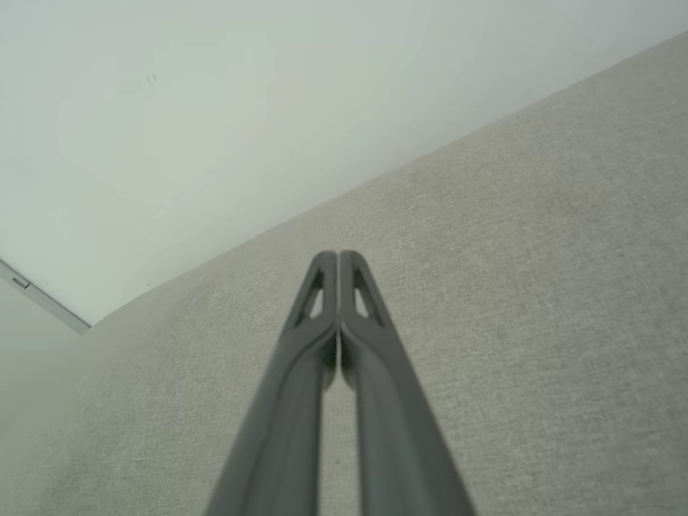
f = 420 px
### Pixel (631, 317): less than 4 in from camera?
No.

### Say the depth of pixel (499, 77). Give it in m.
The depth is 0.595 m.

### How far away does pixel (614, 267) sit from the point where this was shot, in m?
I'd say 0.238 m.

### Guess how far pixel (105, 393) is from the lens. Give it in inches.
Somewhere near 18.5 in.

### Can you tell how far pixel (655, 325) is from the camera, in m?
Its depth is about 0.206 m.

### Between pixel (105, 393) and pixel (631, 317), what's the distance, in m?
Estimated: 0.503 m.

